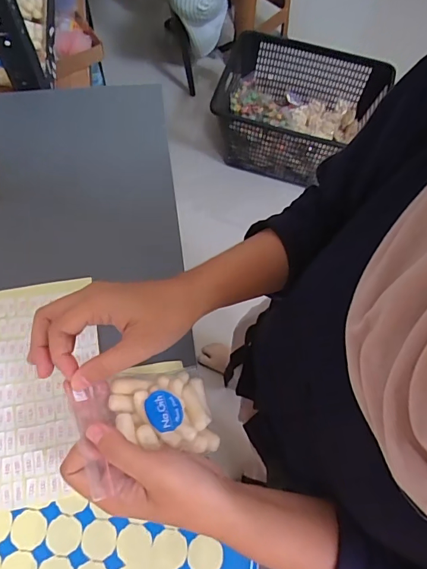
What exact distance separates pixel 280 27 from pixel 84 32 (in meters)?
1.146

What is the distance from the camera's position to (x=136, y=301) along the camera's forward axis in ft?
0.922

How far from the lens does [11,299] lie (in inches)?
16.89

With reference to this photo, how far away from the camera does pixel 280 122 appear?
5.350 feet

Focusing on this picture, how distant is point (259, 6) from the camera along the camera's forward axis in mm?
1821

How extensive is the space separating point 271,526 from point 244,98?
5.391 feet

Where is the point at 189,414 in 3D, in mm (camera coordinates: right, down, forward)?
(-18, 96, 306)

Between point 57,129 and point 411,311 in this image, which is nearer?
point 411,311

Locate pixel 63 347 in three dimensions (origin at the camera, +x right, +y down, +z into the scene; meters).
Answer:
(-0.101, 0.042, 0.274)

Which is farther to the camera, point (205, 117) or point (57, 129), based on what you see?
point (205, 117)

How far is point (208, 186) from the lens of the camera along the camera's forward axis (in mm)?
1855

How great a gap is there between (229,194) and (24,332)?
1561 millimetres

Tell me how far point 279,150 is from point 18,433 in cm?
131.4

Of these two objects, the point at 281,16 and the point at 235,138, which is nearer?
the point at 235,138

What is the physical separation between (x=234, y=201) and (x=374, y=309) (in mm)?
1705

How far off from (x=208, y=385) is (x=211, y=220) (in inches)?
34.23

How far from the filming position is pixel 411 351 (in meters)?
0.228

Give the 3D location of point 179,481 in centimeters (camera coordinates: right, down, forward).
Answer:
(-2.1, 12.0, 25.3)

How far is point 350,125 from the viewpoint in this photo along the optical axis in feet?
5.423

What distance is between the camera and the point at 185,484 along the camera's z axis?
25.3 centimetres

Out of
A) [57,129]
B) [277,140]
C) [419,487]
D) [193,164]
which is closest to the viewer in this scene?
[419,487]

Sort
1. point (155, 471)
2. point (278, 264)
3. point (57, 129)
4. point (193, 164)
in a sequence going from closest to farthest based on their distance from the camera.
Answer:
point (155, 471), point (278, 264), point (57, 129), point (193, 164)

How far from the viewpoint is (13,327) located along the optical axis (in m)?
0.421
